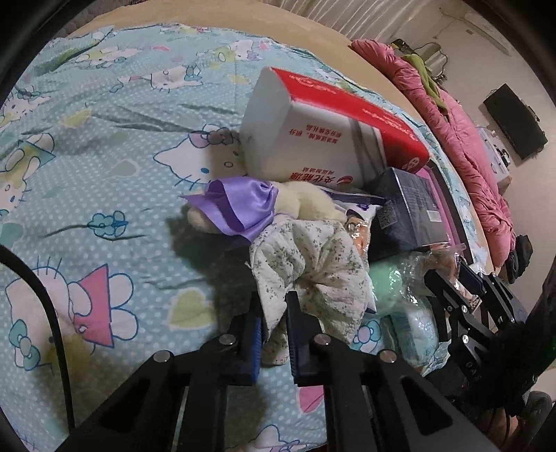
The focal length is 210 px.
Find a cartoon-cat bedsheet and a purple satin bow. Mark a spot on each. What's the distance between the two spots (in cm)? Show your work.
Cartoon-cat bedsheet: pixel (104, 156), depth ~ 12.2 cm
Purple satin bow: pixel (239, 204), depth ~ 10.6 cm
Difference across the image ~ 13.3 cm
Depth difference = 12.2 - 10.6 = 1.6 cm
Distance = sqrt(difference across the image**2 + depth difference**2) = sqrt(13.3**2 + 1.6**2) = 13.4 cm
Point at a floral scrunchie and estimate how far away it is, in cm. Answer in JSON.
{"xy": [312, 274], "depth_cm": 12.1}
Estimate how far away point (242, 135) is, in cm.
18.0
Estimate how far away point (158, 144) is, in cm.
14.5
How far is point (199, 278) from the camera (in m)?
0.123
